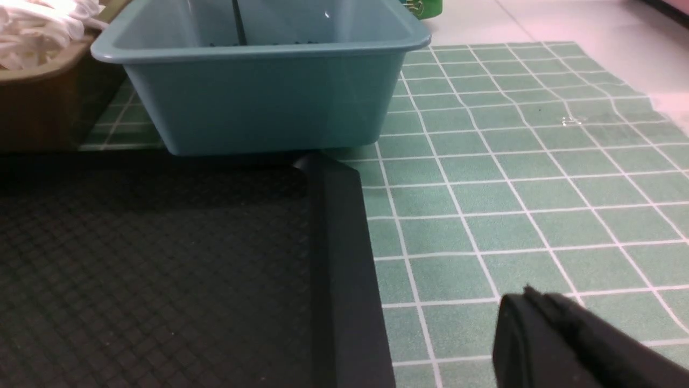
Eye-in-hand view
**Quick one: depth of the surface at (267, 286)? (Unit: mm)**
Approx. 303 millimeters.

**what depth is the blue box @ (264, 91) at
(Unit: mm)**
Approx. 344 millimeters.

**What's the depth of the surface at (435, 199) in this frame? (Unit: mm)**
Approx. 382 millimeters.

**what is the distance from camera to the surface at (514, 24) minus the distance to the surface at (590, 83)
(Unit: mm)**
Approx. 157 millimeters.

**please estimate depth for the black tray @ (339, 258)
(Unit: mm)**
Approx. 282 millimeters.

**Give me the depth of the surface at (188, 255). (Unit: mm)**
Approx. 323 millimeters.

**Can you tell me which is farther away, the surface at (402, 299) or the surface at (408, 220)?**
The surface at (408, 220).

